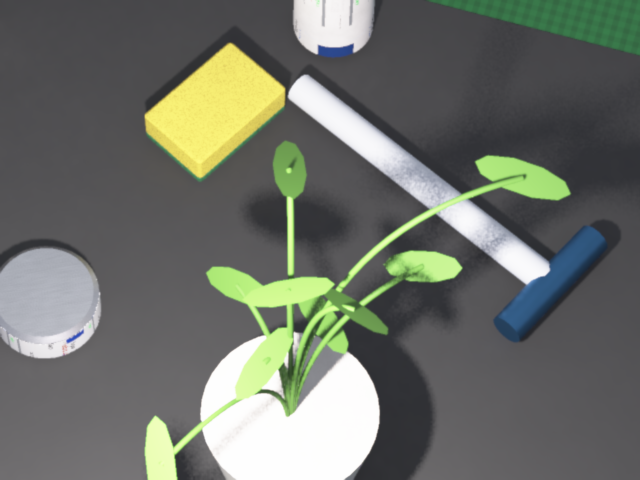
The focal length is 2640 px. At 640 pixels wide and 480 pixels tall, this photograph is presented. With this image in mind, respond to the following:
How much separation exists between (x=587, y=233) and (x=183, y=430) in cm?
35.7

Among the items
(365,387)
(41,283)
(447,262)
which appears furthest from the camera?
(41,283)

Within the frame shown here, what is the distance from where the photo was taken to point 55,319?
2039 mm

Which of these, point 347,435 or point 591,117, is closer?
point 347,435

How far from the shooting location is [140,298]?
2.088m

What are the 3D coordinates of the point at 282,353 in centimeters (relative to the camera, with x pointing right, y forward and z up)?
(-2.6, 179.5, -7.7)

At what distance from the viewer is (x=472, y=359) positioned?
2.068m

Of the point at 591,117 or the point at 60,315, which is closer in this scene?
the point at 60,315

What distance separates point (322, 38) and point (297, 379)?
0.400 metres

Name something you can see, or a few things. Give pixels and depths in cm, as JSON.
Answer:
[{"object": "sponge", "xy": [215, 111], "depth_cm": 213.0}]

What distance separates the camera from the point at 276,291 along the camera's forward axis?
5.700 feet

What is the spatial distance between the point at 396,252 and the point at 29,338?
303 mm

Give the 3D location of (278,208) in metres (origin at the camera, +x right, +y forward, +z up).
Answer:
(-0.033, 2.128, 0.025)

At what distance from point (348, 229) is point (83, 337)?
23.3 cm

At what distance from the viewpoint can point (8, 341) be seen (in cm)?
205.5

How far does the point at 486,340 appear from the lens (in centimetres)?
207.6

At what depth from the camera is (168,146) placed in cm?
213.4

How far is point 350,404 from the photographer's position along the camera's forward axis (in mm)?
1921
